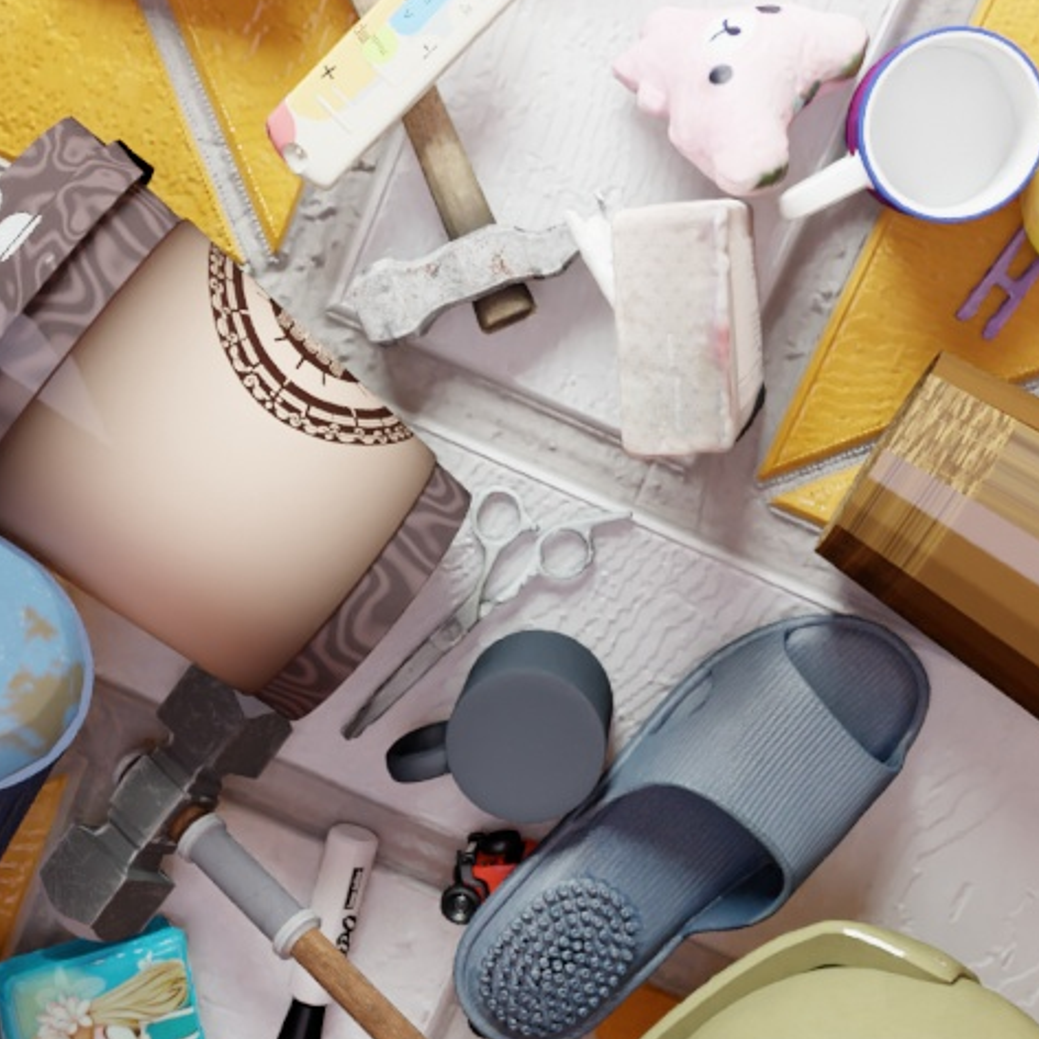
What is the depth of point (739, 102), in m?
0.817
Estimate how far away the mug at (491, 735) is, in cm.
91.9
